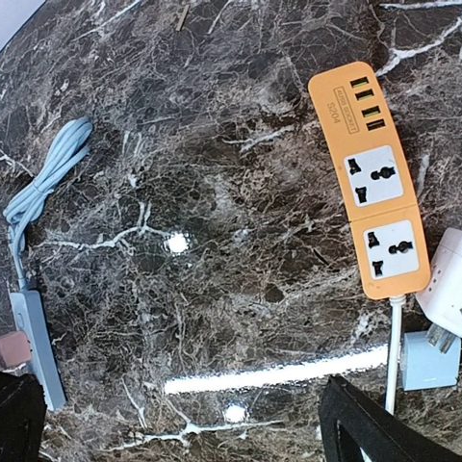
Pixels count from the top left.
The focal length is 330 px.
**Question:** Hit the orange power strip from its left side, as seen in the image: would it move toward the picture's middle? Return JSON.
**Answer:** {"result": "no"}

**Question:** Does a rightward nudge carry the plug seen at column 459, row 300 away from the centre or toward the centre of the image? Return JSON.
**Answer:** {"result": "away from the centre"}

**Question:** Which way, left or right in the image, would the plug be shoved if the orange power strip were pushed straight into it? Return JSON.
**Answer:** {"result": "right"}

